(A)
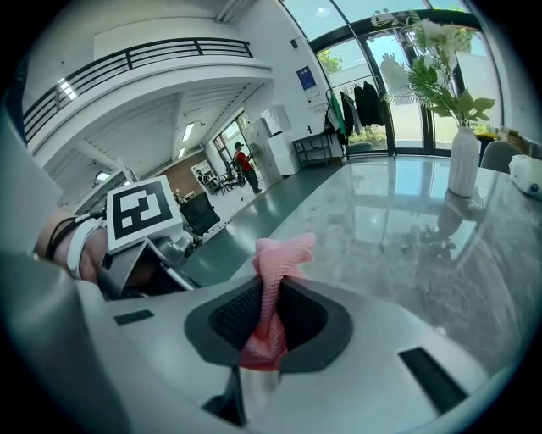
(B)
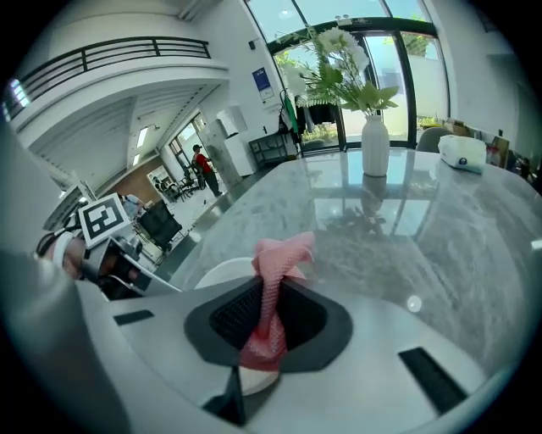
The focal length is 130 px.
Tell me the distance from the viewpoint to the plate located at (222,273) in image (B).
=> Around 0.17 metres
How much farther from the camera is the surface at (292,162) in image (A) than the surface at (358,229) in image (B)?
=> 2.81 metres
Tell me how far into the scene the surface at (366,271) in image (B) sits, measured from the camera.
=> Around 0.12 metres
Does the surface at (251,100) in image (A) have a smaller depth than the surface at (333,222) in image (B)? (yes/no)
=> No
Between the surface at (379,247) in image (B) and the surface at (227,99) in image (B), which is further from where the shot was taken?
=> The surface at (227,99) in image (B)
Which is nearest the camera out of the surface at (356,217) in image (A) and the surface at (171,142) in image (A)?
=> The surface at (356,217) in image (A)
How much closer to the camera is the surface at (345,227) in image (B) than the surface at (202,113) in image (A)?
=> 2.88 metres
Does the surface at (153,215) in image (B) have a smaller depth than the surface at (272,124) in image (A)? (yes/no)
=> Yes
